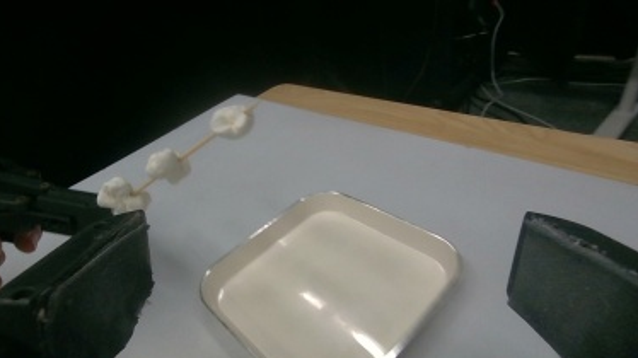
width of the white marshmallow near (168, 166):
15 millimeters
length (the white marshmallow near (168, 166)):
22 millimeters
